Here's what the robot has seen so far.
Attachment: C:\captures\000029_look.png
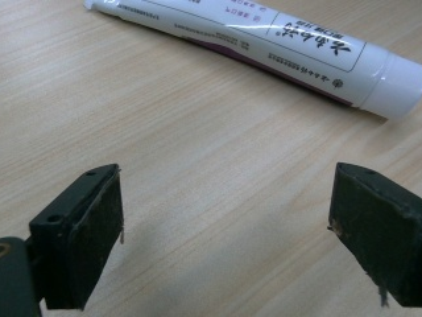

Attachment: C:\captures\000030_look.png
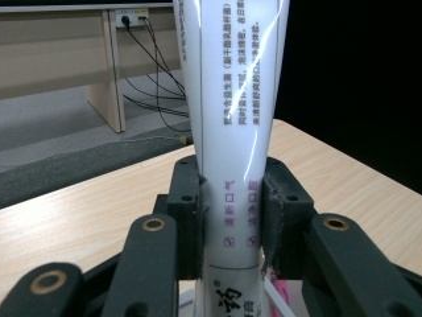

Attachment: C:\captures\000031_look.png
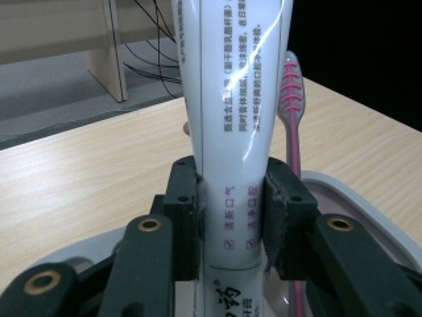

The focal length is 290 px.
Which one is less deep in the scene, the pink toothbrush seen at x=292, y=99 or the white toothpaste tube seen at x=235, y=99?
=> The white toothpaste tube
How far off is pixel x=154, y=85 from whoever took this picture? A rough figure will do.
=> 1806mm
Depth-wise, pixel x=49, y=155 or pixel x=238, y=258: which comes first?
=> Pixel x=238, y=258
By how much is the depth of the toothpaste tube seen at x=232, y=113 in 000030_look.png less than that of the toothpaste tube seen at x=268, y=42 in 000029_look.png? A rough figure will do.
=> 63mm
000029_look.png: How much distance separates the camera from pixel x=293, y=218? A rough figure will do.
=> 124mm
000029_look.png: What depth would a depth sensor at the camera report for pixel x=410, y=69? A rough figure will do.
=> 135mm
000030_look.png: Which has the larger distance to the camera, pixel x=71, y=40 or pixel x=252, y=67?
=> Pixel x=71, y=40
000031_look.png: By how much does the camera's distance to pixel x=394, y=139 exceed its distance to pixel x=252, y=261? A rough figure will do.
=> 281mm
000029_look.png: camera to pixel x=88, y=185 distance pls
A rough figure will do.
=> 77mm
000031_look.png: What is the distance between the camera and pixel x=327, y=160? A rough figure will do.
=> 337mm
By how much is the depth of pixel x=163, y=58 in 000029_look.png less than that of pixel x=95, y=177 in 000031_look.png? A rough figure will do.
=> 123mm
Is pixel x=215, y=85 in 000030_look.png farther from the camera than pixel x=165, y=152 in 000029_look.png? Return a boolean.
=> False
